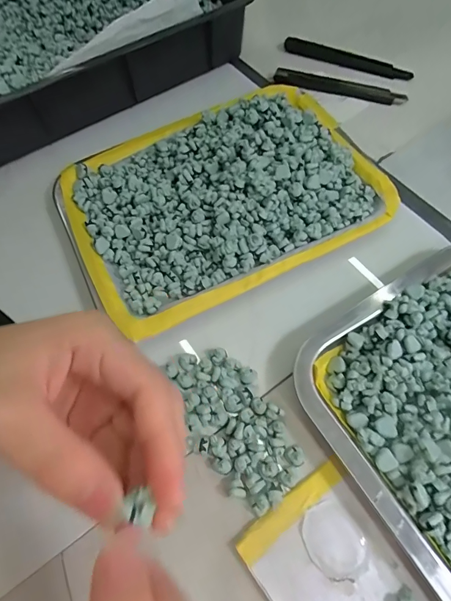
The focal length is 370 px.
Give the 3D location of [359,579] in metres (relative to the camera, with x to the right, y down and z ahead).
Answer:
(0.074, 0.155, 0.207)

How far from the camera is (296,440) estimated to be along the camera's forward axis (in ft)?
0.803

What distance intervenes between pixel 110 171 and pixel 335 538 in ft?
1.078

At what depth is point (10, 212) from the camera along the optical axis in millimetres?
377

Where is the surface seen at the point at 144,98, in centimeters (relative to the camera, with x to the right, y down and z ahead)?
(-8.7, -21.8, 40.2)

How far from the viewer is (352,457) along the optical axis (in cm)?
21.7

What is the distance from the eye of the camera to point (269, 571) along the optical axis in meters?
0.210

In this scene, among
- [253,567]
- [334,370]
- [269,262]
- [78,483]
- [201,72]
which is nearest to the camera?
[78,483]

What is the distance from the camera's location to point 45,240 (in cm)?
42.1

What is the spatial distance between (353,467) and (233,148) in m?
0.253

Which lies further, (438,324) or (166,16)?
(166,16)

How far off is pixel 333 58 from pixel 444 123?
0.457 ft

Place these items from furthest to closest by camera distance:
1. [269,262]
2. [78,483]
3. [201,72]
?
[201,72] → [269,262] → [78,483]

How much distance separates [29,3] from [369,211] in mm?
499

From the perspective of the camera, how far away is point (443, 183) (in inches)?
12.95

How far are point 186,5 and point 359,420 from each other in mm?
399

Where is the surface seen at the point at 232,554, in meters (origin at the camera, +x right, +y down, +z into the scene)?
(0.004, 0.150, 0.220)

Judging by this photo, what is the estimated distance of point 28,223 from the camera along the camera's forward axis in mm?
395

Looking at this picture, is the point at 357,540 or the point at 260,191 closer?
the point at 357,540

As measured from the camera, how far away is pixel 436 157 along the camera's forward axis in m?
0.347

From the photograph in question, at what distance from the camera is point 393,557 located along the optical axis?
0.688 feet

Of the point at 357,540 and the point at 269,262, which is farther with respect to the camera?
the point at 269,262

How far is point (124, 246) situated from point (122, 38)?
201mm
